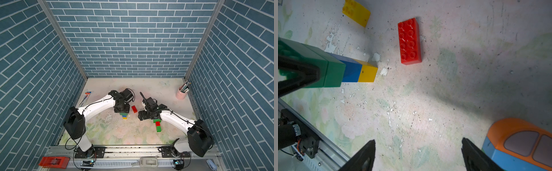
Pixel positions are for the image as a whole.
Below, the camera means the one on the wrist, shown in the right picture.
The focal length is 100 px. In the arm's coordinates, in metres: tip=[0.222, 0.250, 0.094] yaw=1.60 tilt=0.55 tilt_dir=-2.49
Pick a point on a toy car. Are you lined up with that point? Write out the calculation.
Toy car: pixel (509, 127)
Going straight down, the gripper lands at: (432, 117)
Offset right in the image ≈ 0.099 m
Offset up in the image ≈ 0.006 m (measured in the arm's xy plane; from this camera angle, the point appears below the landing spot)
Image right, in the arm's axes = (cos(yaw), sin(yaw)) = (cos(1.60), sin(1.60)) = (-0.029, 1.000)
Image up, in the arm's axes = (-sin(yaw), cos(yaw)) = (-1.000, -0.029)
Move = offset right · image right + offset up · image up = 0.099 · (-0.029, 1.000) + 0.006 · (-1.000, -0.029) = (-0.009, 0.099) m
Goal = tip + move = (0.222, 0.250) + (-0.009, 0.099) = (0.213, 0.349) m
Distance to move = √((-0.009)² + 0.099²) = 0.099 m
Lined up (within 0.02 m)? 0.099 ≥ 0.02, so no
